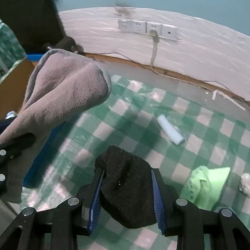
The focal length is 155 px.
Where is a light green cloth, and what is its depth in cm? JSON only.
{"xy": [206, 185], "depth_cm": 21.8}
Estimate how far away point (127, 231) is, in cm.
23.3
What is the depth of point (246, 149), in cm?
27.1
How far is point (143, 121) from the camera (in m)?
0.33
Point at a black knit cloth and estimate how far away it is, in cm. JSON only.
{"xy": [126, 187], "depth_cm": 10.1}
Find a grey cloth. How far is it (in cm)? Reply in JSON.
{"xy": [64, 97], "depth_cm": 14.2}
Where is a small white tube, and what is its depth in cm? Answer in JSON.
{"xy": [170, 131], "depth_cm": 30.3}
